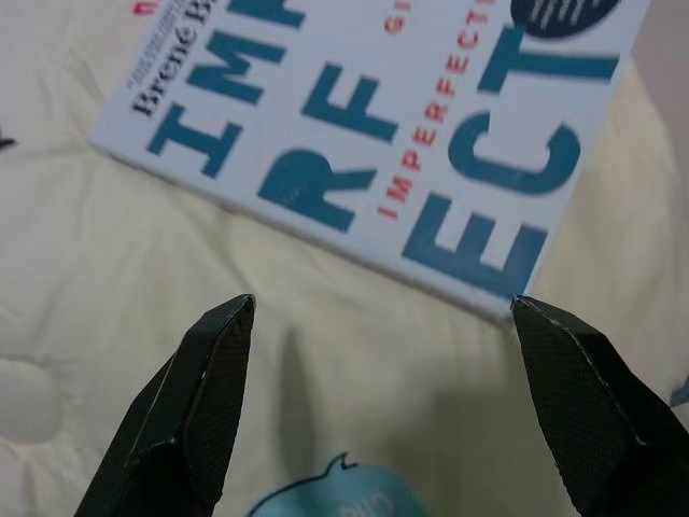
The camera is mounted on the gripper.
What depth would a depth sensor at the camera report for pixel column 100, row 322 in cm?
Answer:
16.3 centimeters
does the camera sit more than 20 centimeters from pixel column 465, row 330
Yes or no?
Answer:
No
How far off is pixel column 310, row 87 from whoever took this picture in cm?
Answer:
17.8 centimeters
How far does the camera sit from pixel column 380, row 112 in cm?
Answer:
16.8 centimeters
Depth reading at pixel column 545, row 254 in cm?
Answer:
14.3 centimeters
